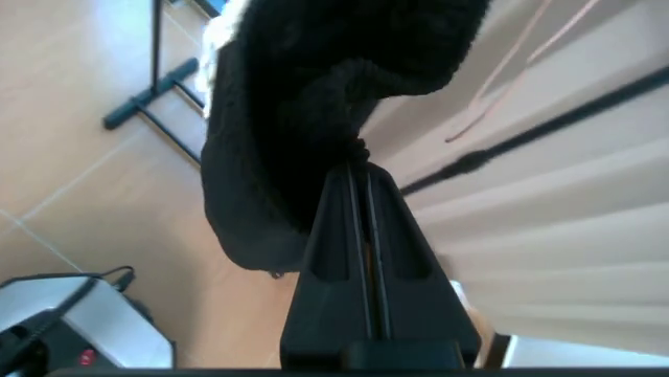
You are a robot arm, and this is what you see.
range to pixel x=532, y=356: 1305 mm
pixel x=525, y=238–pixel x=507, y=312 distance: 566 mm
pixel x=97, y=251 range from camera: 1004 mm
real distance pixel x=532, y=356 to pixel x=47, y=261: 1685 mm
